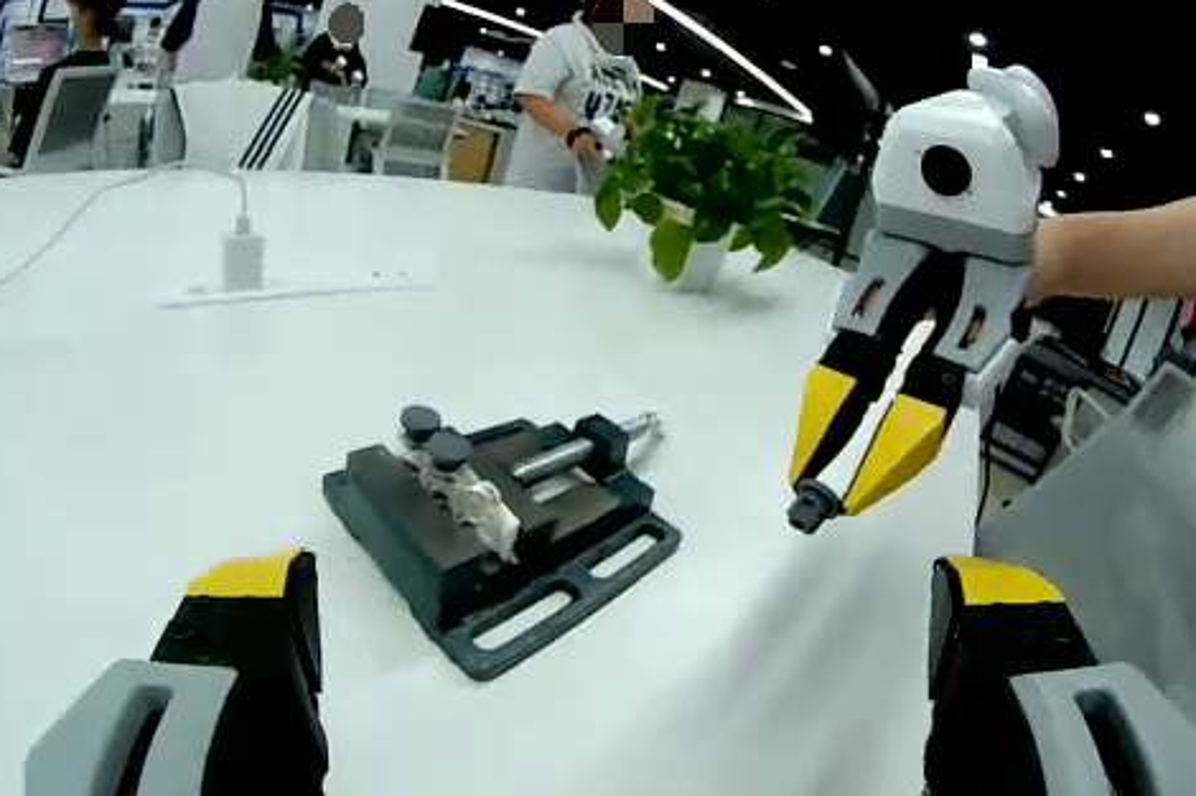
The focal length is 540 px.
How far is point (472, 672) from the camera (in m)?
0.17
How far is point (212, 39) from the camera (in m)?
1.42
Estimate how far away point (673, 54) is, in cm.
541.0
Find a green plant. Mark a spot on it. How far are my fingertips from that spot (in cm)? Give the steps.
Where the fingertips would meet: pixel (630, 588), depth ≈ 11.6 cm
Green plant: pixel (734, 174), depth ≈ 75.6 cm
Ahead = object depth - fingertip depth = 75.6 - 11.6 = 64.0 cm
Right of the fingertips ≈ 17.1 cm
Down from the fingertips ≈ -29.8 cm
Distance = sqrt(ahead^2 + right^2 + down^2) = sqrt(64.0^2 + 17.1^2 + (-29.8)^2) = 72.6 cm
